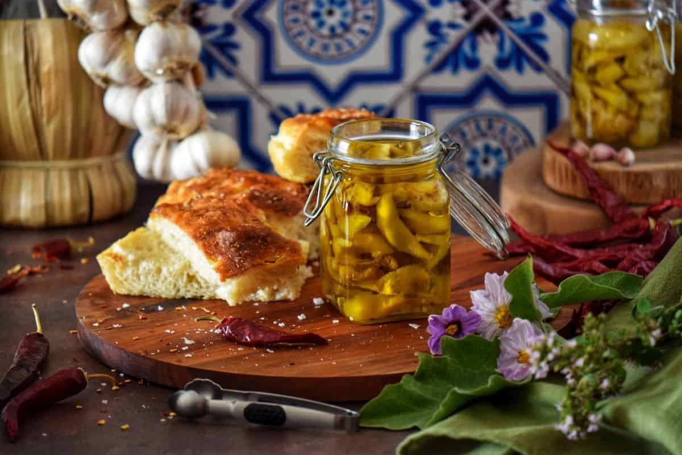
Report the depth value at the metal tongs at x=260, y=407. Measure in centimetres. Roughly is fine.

82cm

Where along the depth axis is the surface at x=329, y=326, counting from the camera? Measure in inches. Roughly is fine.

37in

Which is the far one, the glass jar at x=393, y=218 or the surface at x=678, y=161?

The surface at x=678, y=161

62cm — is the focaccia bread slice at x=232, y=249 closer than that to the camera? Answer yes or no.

No

